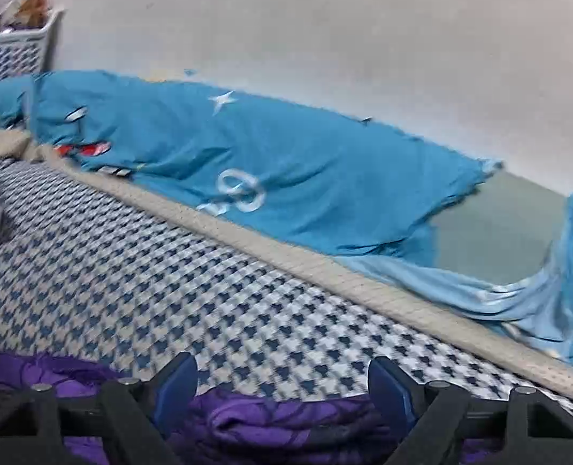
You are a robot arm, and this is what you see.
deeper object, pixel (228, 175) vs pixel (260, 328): pixel (228, 175)
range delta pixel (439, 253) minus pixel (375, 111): -9.3 centimeters
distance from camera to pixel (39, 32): 74.3 centimeters
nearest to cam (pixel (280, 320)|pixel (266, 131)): pixel (280, 320)
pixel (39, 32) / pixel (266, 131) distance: 72.2 centimeters
